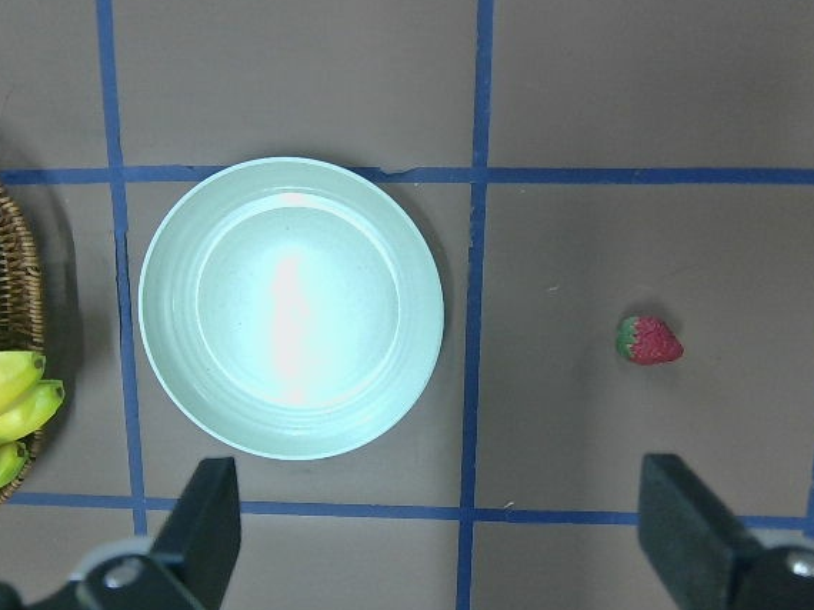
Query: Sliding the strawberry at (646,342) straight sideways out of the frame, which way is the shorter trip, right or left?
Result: right
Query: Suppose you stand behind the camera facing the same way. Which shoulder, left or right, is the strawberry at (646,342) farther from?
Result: left
